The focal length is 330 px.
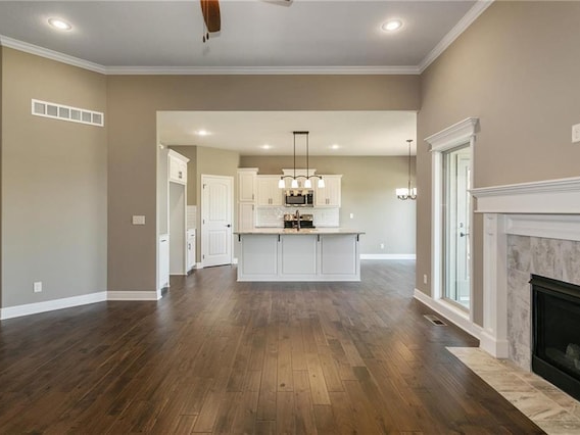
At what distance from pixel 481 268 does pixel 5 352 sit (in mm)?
4663

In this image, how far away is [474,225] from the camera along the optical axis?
3.54 metres

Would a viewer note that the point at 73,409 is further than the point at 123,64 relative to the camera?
No

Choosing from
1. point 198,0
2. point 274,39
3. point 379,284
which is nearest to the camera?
point 198,0

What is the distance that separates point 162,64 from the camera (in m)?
4.78

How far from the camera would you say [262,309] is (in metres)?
4.48

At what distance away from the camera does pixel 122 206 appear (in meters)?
4.92

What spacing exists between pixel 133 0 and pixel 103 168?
95.6 inches

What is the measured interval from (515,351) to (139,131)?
206 inches

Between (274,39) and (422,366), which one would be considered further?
(274,39)

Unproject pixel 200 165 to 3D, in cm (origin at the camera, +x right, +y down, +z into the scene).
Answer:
(-216, -124, 803)

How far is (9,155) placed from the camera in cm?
409

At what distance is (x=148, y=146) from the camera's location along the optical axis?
494 cm

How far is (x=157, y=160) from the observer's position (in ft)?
16.3

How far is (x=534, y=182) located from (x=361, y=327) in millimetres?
2239

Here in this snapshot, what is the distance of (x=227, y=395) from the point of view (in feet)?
7.76

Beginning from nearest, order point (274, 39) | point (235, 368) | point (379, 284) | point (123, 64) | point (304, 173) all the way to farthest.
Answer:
point (235, 368)
point (274, 39)
point (123, 64)
point (379, 284)
point (304, 173)

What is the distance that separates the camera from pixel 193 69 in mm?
4896

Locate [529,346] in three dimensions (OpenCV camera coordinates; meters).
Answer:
(1.93, 1.04, 2.73)

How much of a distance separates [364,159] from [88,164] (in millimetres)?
7069

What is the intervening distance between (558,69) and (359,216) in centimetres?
729

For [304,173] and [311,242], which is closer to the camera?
[311,242]

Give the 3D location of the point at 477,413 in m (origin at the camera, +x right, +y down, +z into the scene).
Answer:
(1.21, 1.27, 2.19)
